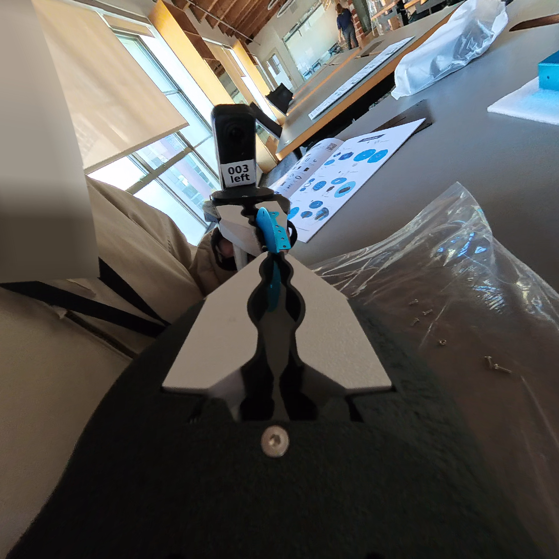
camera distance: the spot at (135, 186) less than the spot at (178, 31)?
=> yes
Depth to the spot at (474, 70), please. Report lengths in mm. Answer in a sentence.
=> The spot at (474, 70) sits about 390 mm away.
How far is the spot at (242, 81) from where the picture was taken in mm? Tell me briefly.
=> Roughly 4771 mm.
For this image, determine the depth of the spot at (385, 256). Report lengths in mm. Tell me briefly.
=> Close to 245 mm.
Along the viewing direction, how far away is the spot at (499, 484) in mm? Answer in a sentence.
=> That's 109 mm.
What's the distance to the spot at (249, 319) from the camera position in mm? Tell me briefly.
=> Looks like 86 mm.
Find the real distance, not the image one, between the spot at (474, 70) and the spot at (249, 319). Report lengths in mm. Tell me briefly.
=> Around 580 mm, point to point.
